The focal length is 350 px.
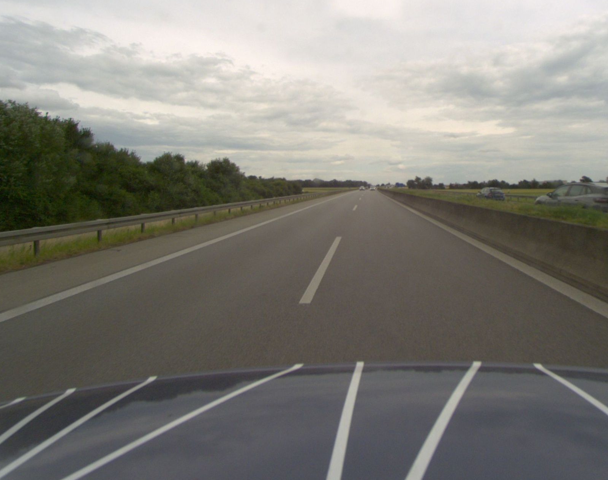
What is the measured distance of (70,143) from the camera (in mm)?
39007

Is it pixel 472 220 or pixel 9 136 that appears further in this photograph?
pixel 9 136

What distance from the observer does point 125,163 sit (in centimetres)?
4930

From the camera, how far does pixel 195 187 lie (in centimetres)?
5567

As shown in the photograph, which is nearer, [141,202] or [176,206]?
[141,202]

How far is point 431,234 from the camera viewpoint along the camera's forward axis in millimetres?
10764

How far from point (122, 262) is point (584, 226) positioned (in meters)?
10.1

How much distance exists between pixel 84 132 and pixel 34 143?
13.1m

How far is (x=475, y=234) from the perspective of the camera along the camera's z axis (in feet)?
30.7

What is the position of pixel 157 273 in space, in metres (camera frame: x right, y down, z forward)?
(-2.86, 0.61, 7.81)

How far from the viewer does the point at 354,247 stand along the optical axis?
9.32m

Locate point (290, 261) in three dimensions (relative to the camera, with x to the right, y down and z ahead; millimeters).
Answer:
(-215, 447, 8096)

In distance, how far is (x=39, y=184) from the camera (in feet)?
102

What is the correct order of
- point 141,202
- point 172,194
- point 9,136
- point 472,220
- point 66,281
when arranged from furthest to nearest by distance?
point 172,194 → point 141,202 → point 9,136 → point 472,220 → point 66,281

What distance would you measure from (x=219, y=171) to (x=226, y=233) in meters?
71.9

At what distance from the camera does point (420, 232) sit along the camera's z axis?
1123 centimetres

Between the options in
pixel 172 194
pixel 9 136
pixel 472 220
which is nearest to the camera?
pixel 472 220

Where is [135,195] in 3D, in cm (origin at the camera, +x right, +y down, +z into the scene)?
(-1919, -554, 4400)

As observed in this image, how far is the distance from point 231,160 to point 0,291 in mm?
75652

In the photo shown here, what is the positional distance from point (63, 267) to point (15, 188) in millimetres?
25352

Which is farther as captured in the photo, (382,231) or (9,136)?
(9,136)

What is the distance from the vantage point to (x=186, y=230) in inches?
588

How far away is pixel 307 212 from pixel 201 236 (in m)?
10.4
